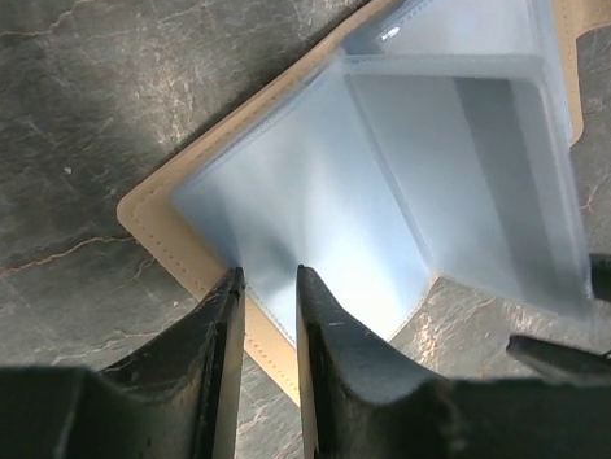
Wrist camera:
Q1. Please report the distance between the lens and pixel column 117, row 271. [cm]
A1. 13.2 cm

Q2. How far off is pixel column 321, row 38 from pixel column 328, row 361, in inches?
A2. 3.6 in

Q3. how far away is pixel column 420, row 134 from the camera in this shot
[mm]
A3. 138 mm

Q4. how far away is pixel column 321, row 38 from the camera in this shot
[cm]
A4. 13.7 cm

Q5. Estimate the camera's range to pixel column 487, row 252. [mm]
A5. 156 mm

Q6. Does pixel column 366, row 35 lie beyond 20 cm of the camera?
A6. no

